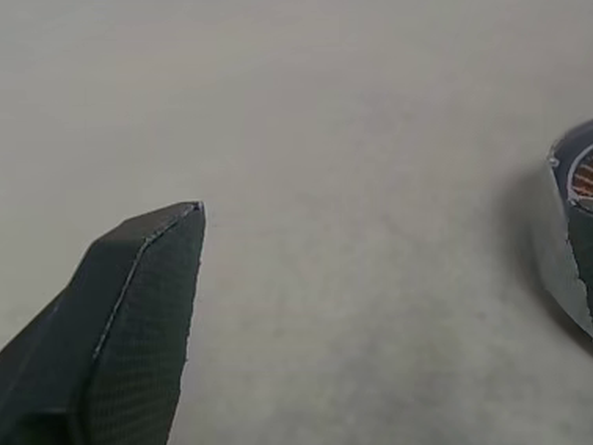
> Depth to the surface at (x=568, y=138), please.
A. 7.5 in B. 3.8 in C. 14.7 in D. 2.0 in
A
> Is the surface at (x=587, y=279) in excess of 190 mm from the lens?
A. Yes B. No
B
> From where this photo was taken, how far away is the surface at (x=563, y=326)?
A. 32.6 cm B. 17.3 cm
B
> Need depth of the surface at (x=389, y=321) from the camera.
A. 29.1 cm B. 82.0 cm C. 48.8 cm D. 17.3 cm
D
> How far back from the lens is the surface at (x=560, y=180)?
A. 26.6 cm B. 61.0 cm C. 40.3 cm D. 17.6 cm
D
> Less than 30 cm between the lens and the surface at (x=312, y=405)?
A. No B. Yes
B
